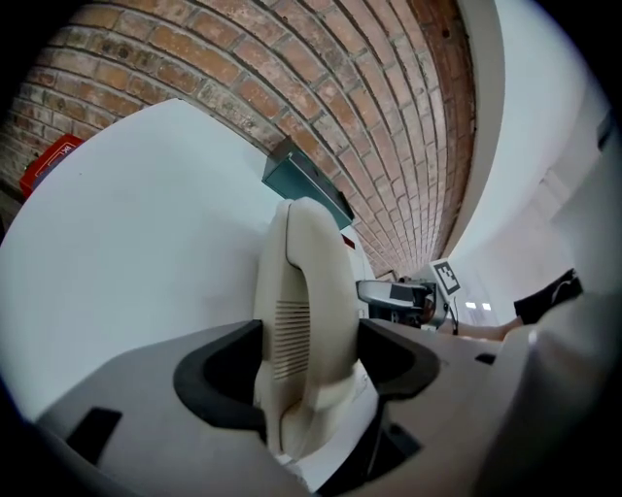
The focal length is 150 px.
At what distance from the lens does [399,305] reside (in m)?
0.154

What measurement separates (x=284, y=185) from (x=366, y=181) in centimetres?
35.0

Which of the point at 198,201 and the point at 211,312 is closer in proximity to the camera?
the point at 211,312

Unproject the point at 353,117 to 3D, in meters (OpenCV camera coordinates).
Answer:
(0.108, -0.334, 0.293)

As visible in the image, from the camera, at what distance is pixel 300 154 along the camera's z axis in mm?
322

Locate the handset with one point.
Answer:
[305,312]

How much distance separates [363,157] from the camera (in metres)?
0.400

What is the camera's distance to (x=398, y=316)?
164 millimetres

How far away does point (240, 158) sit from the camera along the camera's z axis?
239 millimetres

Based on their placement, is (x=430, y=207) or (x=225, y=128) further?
(x=430, y=207)

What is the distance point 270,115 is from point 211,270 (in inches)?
13.74

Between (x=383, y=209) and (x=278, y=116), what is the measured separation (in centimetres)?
56.5

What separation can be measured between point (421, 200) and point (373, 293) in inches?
29.02

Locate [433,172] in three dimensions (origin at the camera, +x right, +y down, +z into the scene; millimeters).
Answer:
(528, -329, 480)

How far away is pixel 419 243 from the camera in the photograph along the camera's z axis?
1.110 metres

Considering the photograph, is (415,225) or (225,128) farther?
(415,225)

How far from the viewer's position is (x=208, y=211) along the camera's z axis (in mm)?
149

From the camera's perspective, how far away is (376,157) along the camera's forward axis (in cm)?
40.5
